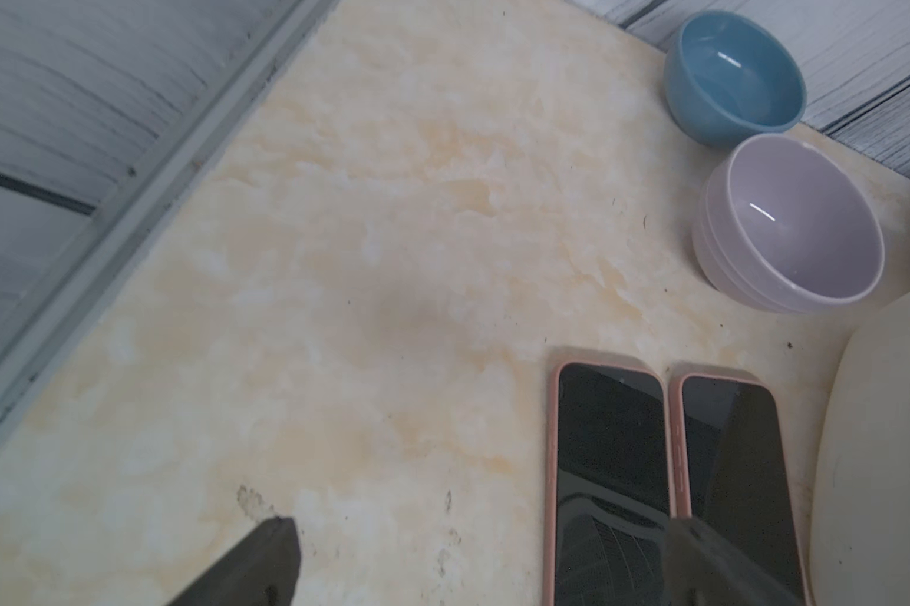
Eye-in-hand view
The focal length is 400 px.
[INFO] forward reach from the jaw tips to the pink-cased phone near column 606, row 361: 14.7 centimetres
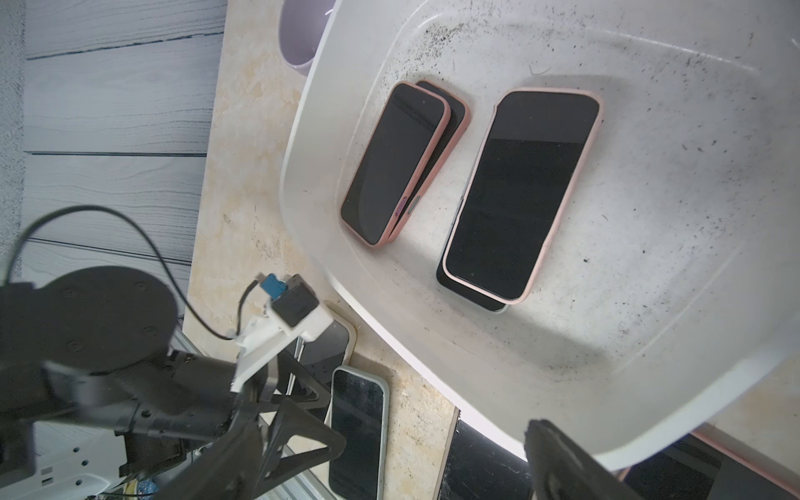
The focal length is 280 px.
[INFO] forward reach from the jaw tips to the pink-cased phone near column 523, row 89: 20.3 centimetres
